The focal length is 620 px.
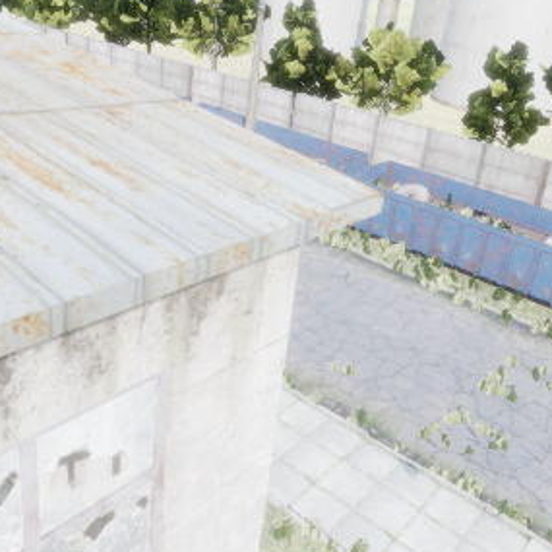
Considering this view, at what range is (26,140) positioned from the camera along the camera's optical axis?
4.96m

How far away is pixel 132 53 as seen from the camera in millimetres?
43649

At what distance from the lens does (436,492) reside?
13605mm

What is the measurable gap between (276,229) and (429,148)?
28.1 m

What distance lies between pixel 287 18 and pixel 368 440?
35927mm

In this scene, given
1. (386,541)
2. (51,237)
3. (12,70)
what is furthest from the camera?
(386,541)

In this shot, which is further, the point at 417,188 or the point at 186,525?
the point at 417,188

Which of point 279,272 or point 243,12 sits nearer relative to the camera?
point 279,272

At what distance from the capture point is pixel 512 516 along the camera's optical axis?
13.0m

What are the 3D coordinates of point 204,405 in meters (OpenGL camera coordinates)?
(-0.59, -1.06, -5.28)

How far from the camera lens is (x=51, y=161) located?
15.4 ft

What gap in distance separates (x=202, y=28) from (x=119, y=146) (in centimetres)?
4310

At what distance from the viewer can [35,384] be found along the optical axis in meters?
3.84

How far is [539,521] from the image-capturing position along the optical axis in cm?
1316

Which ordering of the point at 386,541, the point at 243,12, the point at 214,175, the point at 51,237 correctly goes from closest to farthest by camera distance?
the point at 51,237 → the point at 214,175 → the point at 386,541 → the point at 243,12

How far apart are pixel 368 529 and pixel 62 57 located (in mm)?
10201

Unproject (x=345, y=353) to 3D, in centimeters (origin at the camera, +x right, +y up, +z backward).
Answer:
(206, -218, -1814)

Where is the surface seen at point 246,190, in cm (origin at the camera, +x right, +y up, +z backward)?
(-22, 70, -495)

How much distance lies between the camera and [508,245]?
2240 cm

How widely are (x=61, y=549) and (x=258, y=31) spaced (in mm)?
19367

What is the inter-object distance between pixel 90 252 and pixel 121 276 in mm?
300

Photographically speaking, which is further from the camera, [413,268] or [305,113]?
[305,113]

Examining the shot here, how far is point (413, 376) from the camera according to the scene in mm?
17443
